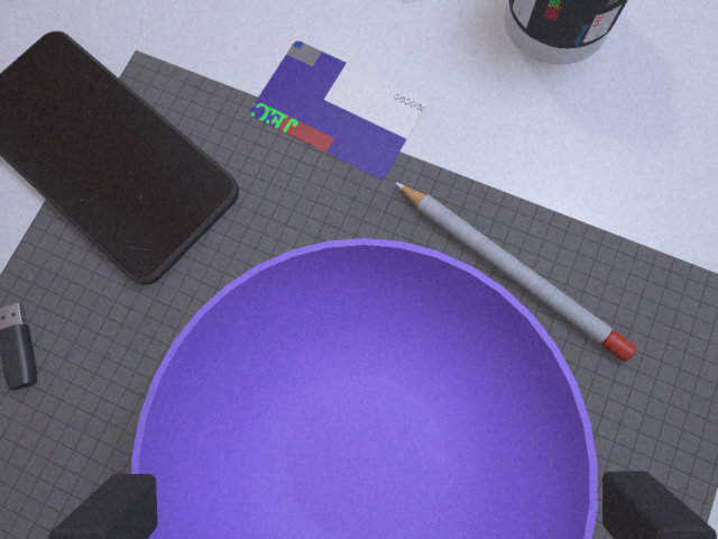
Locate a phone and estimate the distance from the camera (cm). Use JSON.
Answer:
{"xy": [108, 158], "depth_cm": 32.7}

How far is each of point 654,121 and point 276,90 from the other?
209 mm

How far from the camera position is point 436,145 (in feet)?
1.085

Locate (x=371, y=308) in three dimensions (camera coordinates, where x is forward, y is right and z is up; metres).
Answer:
(0.289, 0.006, -0.018)

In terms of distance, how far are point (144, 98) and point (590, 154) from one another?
250 millimetres

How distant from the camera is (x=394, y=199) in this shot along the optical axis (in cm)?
32.3

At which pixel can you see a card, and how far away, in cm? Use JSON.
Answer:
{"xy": [339, 109], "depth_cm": 33.8}

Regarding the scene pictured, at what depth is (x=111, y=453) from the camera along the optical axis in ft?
0.968

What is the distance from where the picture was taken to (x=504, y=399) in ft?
0.902

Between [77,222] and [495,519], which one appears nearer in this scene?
[495,519]

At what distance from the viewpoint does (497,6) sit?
0.352 m

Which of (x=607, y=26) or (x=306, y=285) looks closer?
(x=306, y=285)

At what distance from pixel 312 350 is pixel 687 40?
10.67 inches

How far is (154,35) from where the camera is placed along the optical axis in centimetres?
35.6

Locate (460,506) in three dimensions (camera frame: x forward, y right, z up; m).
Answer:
(0.277, 0.046, -0.108)

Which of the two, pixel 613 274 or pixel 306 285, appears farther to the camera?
pixel 613 274

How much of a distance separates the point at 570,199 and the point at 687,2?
0.465 ft

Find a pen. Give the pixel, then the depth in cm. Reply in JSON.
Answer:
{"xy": [522, 275], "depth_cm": 30.0}

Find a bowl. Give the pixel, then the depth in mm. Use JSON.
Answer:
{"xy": [367, 408], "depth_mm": 292}

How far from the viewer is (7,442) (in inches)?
11.74

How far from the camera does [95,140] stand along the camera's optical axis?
0.330 metres

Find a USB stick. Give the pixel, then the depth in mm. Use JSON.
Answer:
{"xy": [17, 348], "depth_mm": 300}
